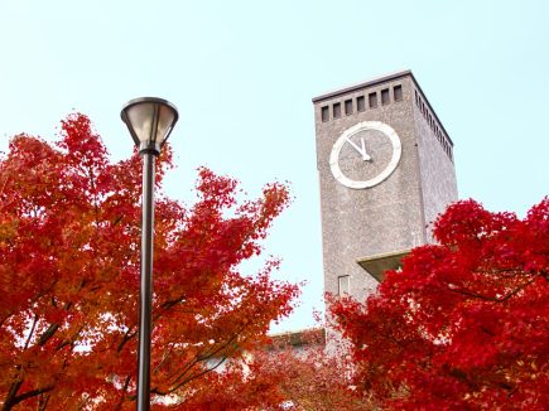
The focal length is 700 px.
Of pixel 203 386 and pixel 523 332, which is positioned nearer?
pixel 523 332

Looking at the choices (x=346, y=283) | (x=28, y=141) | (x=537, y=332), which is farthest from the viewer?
(x=346, y=283)

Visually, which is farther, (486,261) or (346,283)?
(346,283)

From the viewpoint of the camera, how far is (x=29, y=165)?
40.1ft

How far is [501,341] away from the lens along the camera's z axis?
35.8 ft

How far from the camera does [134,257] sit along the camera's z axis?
11.1 m

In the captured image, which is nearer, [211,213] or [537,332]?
[537,332]

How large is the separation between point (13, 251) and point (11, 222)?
140cm

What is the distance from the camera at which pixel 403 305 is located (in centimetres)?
1367

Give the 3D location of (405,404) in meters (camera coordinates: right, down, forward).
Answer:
(2.33, 3.53, 12.34)

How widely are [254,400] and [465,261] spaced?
5.20 metres

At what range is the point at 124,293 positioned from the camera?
419 inches

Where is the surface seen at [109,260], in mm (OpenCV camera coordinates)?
(-2513, 835, 10647)

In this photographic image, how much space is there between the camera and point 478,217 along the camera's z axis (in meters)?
13.0

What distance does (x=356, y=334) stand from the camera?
13677 millimetres

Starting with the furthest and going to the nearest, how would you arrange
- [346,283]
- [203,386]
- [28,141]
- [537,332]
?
[346,283] > [203,386] > [28,141] > [537,332]

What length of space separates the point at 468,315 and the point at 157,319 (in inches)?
210

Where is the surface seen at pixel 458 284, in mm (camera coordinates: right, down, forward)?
(3387, 1449, 12756)

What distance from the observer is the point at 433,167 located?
40720 mm

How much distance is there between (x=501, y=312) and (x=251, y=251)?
4476 millimetres

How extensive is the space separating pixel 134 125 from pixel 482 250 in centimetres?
777

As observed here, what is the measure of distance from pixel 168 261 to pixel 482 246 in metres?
5.85

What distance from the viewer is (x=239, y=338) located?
13021 mm
